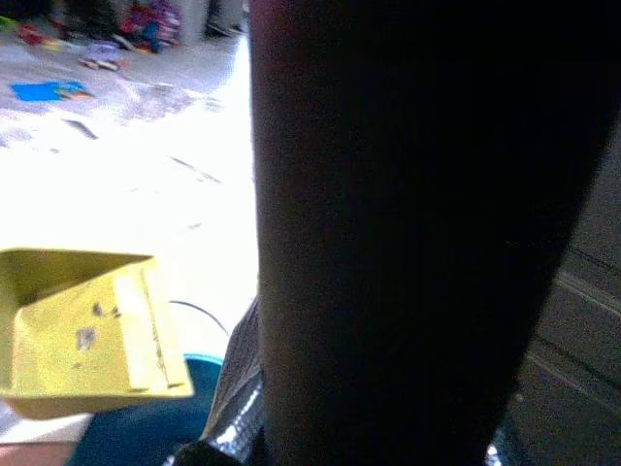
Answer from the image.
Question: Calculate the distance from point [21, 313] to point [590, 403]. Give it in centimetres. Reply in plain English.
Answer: Roughly 73.8 cm in a straight line.

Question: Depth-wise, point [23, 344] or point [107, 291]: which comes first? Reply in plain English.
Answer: Going with point [23, 344].

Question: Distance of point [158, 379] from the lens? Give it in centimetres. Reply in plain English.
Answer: 52.4 cm.

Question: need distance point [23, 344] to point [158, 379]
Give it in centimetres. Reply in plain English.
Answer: 19.3 cm

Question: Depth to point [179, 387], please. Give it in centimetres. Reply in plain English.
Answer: It's about 52.4 cm away.

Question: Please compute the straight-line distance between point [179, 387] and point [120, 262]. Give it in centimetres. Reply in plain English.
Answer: Roughly 25.5 cm in a straight line.

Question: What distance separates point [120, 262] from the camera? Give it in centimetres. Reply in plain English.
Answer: Somewhere near 66.5 cm.

